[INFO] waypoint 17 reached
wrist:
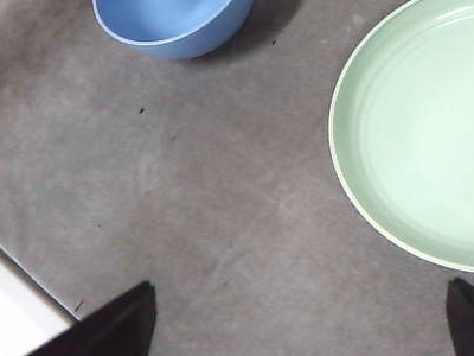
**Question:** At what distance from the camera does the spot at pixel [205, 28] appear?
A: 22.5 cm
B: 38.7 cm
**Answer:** B

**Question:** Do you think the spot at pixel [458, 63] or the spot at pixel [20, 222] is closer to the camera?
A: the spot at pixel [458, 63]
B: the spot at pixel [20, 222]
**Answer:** A

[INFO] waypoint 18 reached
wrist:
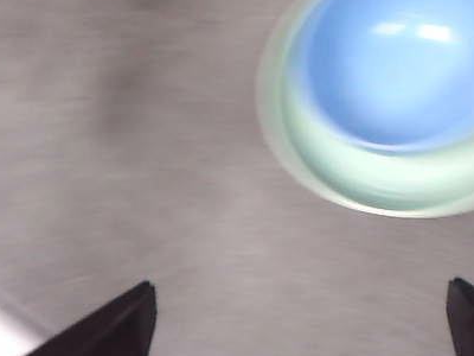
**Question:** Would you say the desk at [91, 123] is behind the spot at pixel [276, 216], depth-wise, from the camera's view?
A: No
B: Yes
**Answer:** B

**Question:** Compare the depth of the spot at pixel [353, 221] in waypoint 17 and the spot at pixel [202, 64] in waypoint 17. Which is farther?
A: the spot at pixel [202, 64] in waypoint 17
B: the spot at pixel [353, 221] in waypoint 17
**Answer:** A

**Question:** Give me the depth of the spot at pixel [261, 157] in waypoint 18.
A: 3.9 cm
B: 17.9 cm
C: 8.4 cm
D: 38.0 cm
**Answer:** D

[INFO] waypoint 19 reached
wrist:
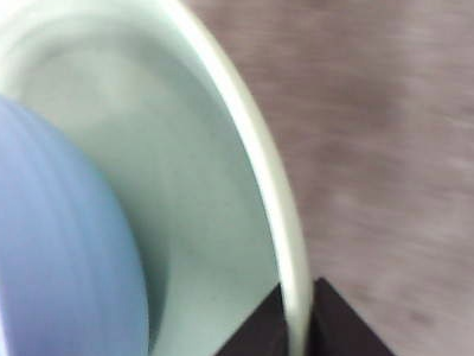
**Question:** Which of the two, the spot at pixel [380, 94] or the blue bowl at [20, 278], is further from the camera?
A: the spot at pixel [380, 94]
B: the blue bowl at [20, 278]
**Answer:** A

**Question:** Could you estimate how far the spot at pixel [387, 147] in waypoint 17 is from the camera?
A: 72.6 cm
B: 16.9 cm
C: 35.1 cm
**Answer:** C

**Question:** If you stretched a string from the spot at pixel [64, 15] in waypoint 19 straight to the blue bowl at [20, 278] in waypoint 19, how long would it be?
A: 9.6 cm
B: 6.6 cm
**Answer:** A

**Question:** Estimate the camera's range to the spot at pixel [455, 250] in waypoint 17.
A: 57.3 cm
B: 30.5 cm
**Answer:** B

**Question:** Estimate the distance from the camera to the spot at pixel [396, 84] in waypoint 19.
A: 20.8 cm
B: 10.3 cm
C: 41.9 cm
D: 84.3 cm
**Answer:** A

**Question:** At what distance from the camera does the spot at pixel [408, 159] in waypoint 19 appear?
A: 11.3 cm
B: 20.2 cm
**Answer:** B

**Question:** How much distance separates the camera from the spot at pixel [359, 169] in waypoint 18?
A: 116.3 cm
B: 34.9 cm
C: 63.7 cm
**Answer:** B

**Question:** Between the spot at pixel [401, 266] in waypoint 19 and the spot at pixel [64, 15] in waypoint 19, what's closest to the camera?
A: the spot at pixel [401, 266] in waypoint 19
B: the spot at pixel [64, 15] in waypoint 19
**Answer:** B

